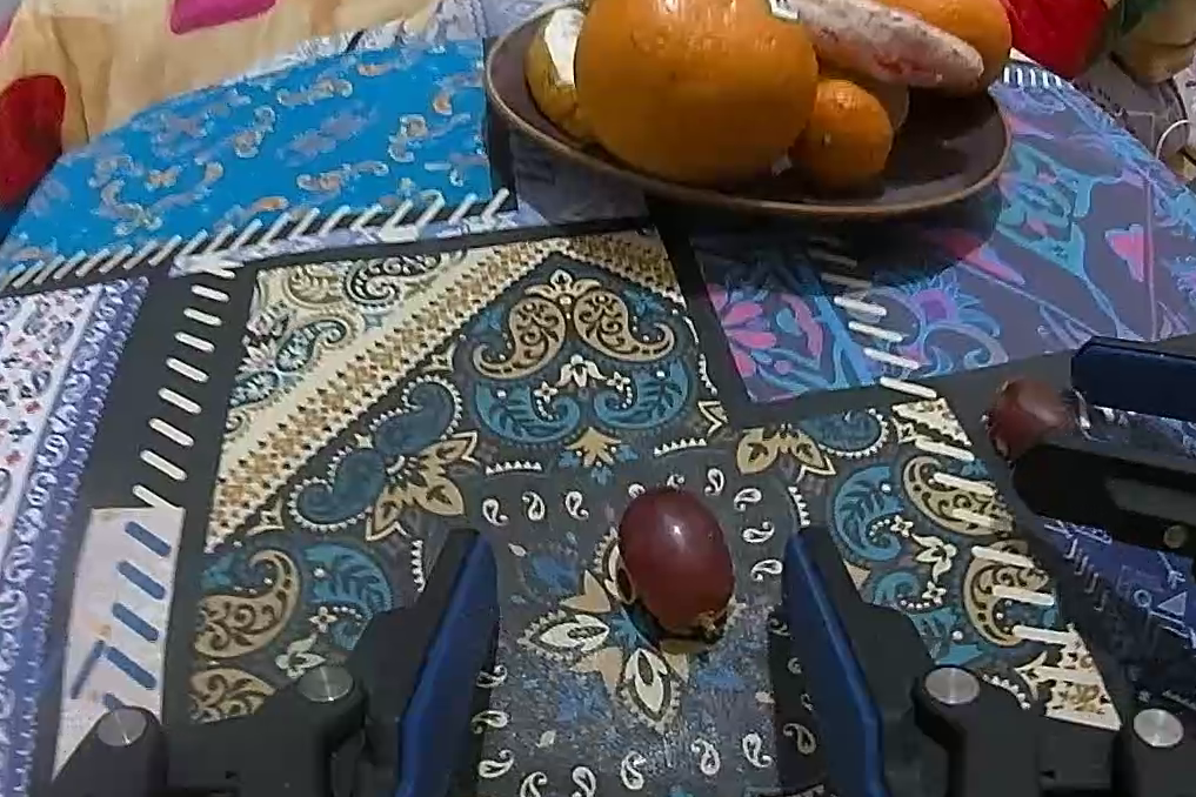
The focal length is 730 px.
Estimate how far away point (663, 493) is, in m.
0.133
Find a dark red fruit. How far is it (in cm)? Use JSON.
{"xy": [675, 551], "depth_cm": 12.3}
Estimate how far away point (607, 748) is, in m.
0.110
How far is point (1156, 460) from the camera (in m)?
0.113
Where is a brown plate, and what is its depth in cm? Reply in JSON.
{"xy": [949, 148], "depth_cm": 23.7}
